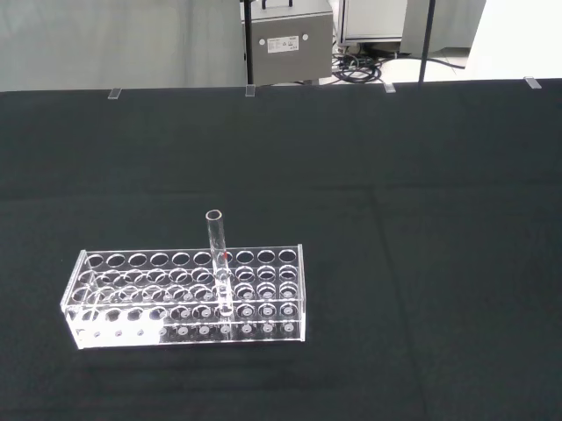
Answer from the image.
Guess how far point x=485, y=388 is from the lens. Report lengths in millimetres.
559 millimetres
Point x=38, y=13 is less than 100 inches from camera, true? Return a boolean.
True
